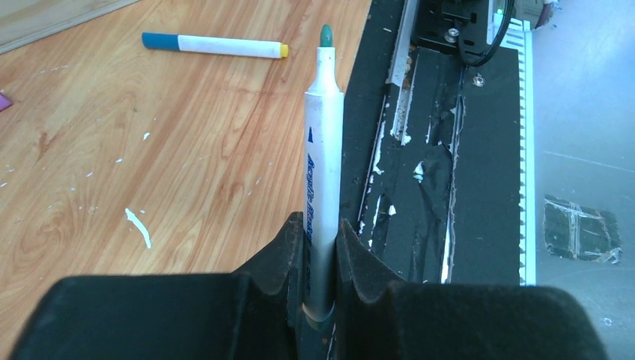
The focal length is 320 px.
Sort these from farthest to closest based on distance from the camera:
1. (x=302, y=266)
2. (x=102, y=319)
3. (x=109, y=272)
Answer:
(x=109, y=272) > (x=302, y=266) > (x=102, y=319)

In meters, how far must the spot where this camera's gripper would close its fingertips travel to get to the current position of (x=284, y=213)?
0.085

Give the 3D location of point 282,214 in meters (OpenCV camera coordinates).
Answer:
(-0.029, 0.022, 0.229)

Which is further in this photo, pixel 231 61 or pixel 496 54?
pixel 496 54

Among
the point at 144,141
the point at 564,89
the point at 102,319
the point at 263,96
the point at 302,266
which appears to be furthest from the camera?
the point at 564,89

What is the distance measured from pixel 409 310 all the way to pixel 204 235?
0.207 m

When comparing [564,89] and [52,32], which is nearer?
[52,32]

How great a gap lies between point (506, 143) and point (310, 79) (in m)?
0.173

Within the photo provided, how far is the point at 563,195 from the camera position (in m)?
0.252

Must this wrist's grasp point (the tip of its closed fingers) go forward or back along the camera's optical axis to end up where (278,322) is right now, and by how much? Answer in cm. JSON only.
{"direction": "back", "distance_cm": 9.7}

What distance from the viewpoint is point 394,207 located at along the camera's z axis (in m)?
0.239

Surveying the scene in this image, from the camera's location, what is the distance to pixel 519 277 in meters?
0.223

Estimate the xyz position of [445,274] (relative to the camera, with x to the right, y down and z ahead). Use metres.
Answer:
(0.083, 0.062, 0.220)

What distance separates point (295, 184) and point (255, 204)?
0.032m

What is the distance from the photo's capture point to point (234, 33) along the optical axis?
0.290 meters

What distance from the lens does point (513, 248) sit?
9.08 inches

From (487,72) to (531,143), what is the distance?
3.01 inches

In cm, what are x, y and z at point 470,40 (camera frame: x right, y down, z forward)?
(13.8, -13.4, 30.1)

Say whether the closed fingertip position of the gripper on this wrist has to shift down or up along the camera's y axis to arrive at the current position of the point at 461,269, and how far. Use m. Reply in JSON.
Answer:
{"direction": "down", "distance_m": 0.041}

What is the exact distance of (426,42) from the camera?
0.302 m

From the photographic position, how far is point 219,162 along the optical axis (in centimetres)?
24.0

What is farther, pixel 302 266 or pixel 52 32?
pixel 52 32

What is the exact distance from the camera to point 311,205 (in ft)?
0.355

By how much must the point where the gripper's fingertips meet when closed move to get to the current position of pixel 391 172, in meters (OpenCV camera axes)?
(0.053, -0.027, 0.100)

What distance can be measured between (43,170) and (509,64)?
39.4 centimetres

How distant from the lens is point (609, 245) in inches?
9.39

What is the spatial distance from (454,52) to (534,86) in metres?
0.078
